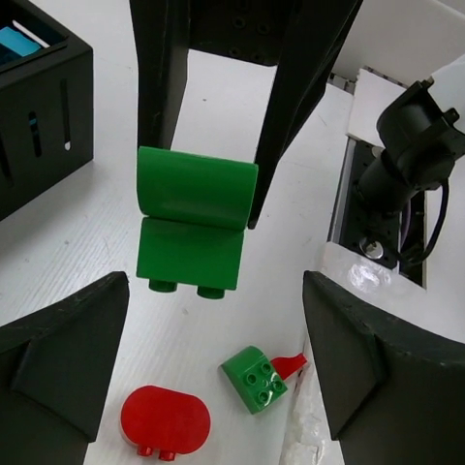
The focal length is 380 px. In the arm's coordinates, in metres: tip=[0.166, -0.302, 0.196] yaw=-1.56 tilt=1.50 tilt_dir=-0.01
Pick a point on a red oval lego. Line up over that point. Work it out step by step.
Red oval lego: at (165, 420)
Spot straight below the gripper: (212, 279)
Error right in the picture ~ 0.003 m
Error up in the picture ~ -0.027 m
Picture right, in the arm's axes = (cos(yaw), sin(yaw)) = (cos(-1.56), sin(-1.56)) = (0.011, -1.000)
Picture up, in the arm's axes = (-sin(yaw), cos(yaw)) = (1.000, 0.011)
Move = error right * picture right + error up * picture up = 0.003 * (0.011, -1.000) + (-0.027) * (1.000, 0.011) = (-0.027, -0.003) m
Target = tip + move = (0.166, -0.302) + (-0.027, -0.003) = (0.139, -0.305) m
Distance to move = sqrt((-0.027)**2 + (-0.003)**2) = 0.027 m
Lined up already (within 0.02 m)? 0.027 >= 0.02, so no
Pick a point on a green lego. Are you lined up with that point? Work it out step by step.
Green lego: at (249, 370)
Spot straight below the gripper: (212, 279)
Error right in the picture ~ 0.069 m
Error up in the picture ~ 0.014 m (as if seen from straight overhead; perspective puts the point's pixel below the landing spot)
Picture right, in the arm's axes = (cos(yaw), sin(yaw)) = (cos(-1.56), sin(-1.56)) = (0.011, -1.000)
Picture up, in the arm's axes = (-sin(yaw), cos(yaw)) = (1.000, 0.011)
Move = error right * picture right + error up * picture up = 0.069 * (0.011, -1.000) + 0.014 * (1.000, 0.011) = (0.015, -0.069) m
Target = tip + move = (0.166, -0.302) + (0.015, -0.069) = (0.181, -0.371) m
Distance to move = sqrt(0.015**2 + (-0.069)**2) = 0.071 m
Lined up (within 0.02 m)? 0.071 >= 0.02, so no
